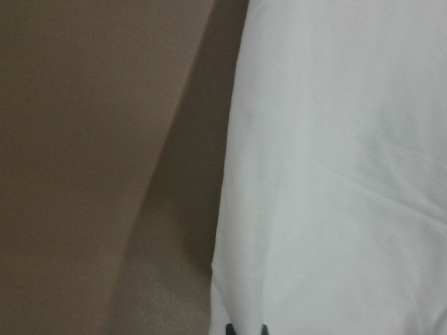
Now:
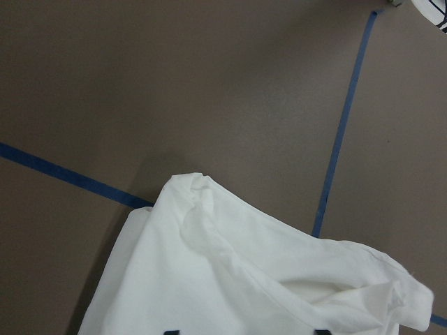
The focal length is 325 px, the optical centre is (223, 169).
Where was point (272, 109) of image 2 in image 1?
out of view
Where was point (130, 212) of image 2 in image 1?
out of view
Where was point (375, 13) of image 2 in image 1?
out of view
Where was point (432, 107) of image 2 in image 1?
out of view
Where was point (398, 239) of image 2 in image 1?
out of view
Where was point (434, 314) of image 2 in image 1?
out of view
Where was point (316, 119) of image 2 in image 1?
out of view
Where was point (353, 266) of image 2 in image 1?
out of view
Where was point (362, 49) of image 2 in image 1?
out of view
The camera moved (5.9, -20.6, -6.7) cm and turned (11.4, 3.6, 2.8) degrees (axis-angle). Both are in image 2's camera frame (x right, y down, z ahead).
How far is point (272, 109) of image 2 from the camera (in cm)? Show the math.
Same point in image 1: out of view, so can't triangulate
Depth ~ 34.7 cm
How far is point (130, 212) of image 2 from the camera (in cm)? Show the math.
Same point in image 1: out of view, so can't triangulate
Depth ~ 27.5 cm
